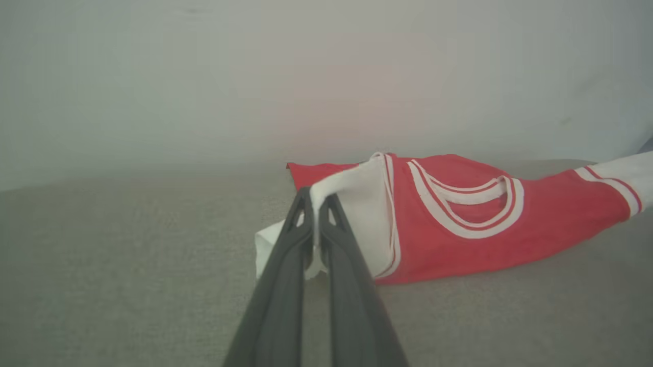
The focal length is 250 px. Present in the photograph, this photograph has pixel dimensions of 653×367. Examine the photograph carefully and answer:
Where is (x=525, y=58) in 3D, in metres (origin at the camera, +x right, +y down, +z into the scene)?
(0.364, -0.212, 0.435)

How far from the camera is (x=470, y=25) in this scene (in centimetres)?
38.5

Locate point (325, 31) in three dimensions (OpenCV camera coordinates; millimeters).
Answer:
(3, -211, 363)

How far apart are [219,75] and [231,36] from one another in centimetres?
6.0

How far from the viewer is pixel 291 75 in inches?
15.51

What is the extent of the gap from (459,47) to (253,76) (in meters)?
0.338

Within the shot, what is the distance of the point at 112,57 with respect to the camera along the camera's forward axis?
0.342 metres

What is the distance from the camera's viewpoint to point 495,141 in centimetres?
54.7

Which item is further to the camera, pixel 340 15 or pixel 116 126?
pixel 116 126

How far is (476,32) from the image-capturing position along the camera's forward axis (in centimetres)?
39.3

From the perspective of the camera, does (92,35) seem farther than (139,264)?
Yes

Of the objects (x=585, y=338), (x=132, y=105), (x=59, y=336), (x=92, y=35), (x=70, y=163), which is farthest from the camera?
(x=70, y=163)

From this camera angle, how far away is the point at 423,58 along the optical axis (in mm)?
409

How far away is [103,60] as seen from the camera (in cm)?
34.2

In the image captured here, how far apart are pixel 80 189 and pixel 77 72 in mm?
203

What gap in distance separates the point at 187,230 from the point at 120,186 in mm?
116

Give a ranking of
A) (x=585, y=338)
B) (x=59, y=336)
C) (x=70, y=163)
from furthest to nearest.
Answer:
(x=70, y=163)
(x=585, y=338)
(x=59, y=336)

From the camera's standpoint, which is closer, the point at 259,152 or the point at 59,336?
the point at 59,336

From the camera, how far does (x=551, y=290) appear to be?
224mm

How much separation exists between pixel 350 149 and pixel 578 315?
0.384m

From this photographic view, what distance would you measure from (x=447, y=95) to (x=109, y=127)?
1.929ft

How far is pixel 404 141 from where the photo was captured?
509 mm

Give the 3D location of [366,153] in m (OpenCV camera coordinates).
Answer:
(0.087, -0.047, 0.510)
